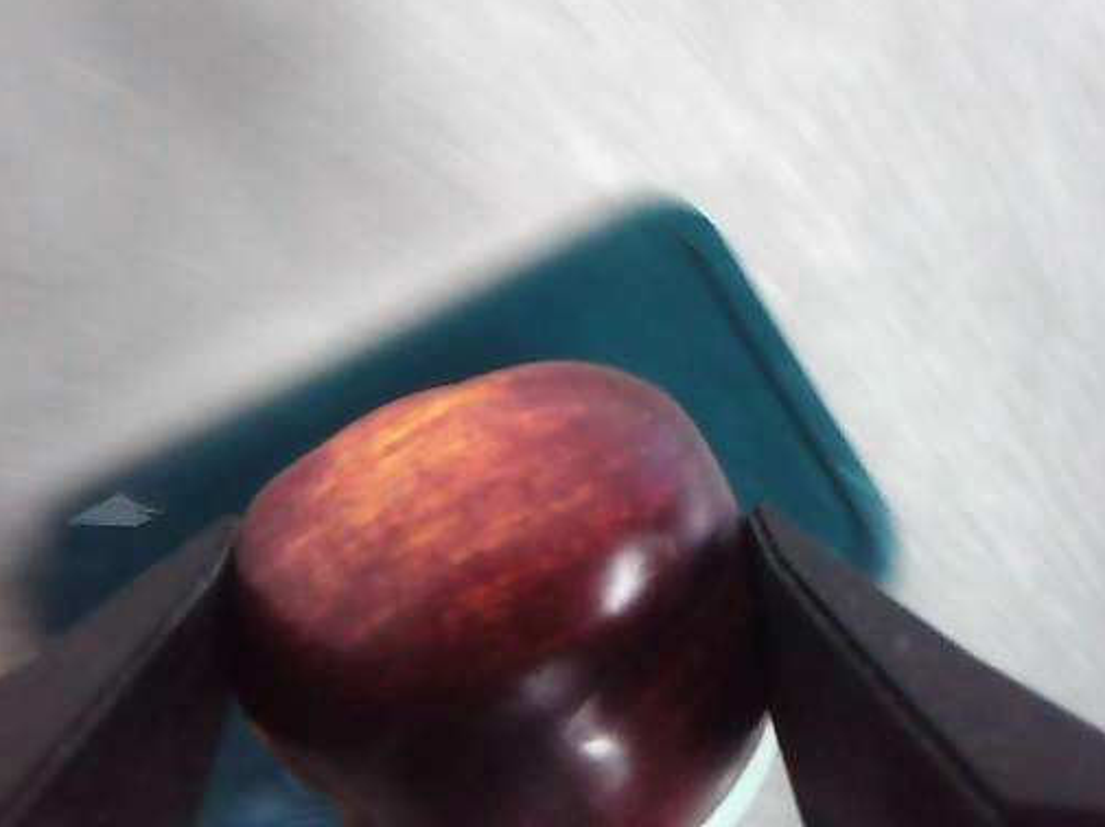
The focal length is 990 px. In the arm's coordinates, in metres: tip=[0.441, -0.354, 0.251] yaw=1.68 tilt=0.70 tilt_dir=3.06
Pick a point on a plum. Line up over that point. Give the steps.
Plum: at (502, 593)
Going straight down, the gripper lands at: (508, 542)
Offset right in the image ≈ -0.005 m
Offset up in the image ≈ -0.008 m
Image right, in the arm's axes = (cos(yaw), sin(yaw)) = (cos(1.68), sin(1.68)) = (-0.109, 0.994)
Image up, in the arm's axes = (-sin(yaw), cos(yaw)) = (-0.994, -0.109)
Move = offset right × image right + offset up × image up = -0.005 × (-0.109, 0.994) + (-0.008) × (-0.994, -0.109) = (0.008, -0.004) m
Goal = tip + move = (0.441, -0.354) + (0.008, -0.004) = (0.449, -0.358) m
Distance to move = √(0.008² + (-0.004)²) = 0.009 m
Lined up before moving (within 0.02 m)? 0.009 < 0.02, so yes
